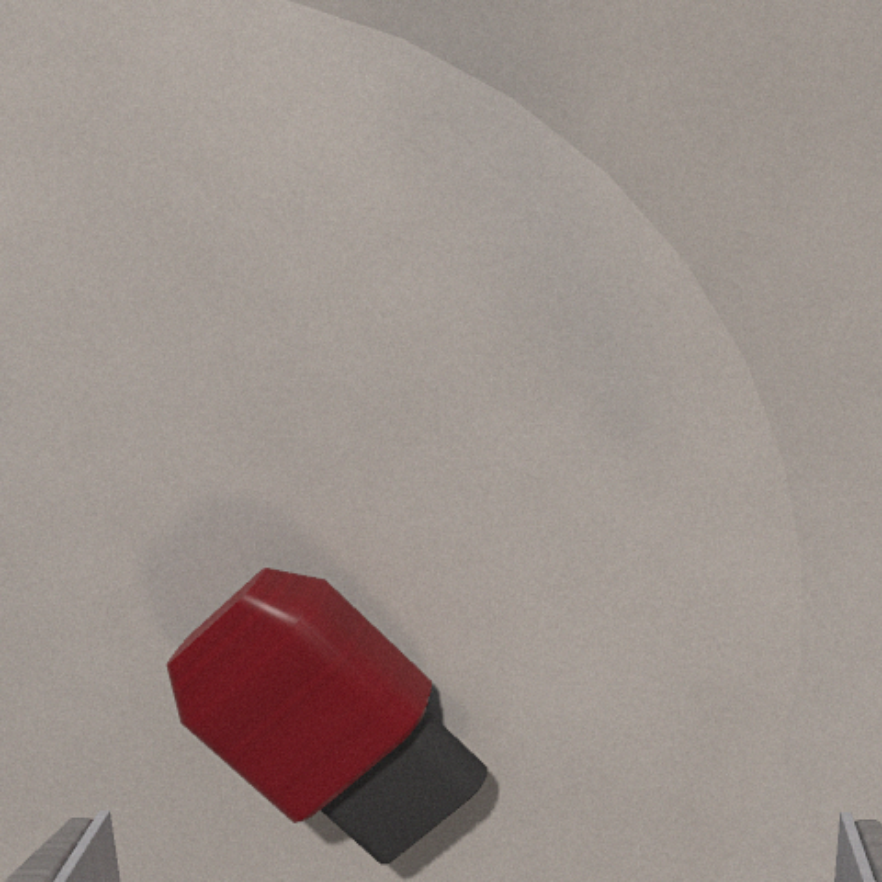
- What movement along the gripper's own three axes takes its tips to the plug at (x=322, y=713)?
- left by 2.0cm, up by 0.0cm and forward by 2.5cm
- To grab the plate at (x=603, y=421), do I steer left or right?
A. right
B. left
- A
- Should the hand be moved left or right to match up with the spot at pixel (x=226, y=125)?
A. right
B. left
- B
- How far forward until the jaws are level with the plate at (x=603, y=421)?
A. 7.6cm
B. 3.8cm
C. 5.3cm
D. 10.8cm
- B
- How much up-down offset separates the spot at pixel (x=226, y=125) from the TCP's approach line in the tool frame?
A. down by 6.4cm
B. up by 6.4cm
- B
